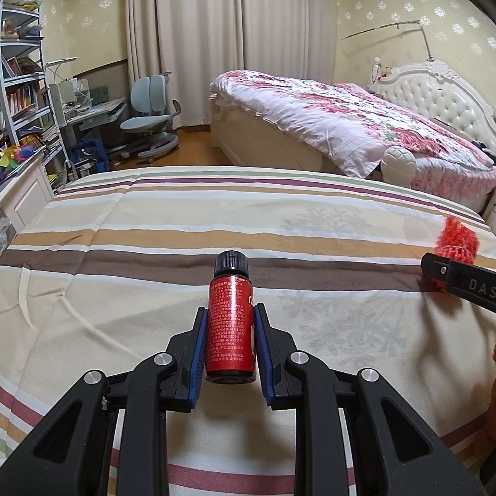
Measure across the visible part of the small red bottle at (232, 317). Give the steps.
Physical size: about 2.1 cm
Edge pixels: (208, 317), (253, 317)
Apparent size = 253 - 208 = 45 px
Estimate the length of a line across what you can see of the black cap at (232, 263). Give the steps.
Physical size: about 1.8 cm
Edge pixels: (215, 263), (247, 264)
Apparent size = sqrt((247 - 215)^2 + (264 - 263)^2) = 32 px
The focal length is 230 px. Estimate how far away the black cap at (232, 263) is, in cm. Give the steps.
Distance = focal length * physical size / apparent size = 230 * 1.8 / 32 = 12.9 cm
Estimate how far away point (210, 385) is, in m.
0.115
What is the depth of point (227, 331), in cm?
9.9
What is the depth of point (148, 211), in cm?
23.2
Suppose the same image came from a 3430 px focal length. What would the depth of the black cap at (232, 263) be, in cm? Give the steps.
Distance = focal length * physical size / apparent size = 3430 * 1.8 / 32 = 192.9 cm
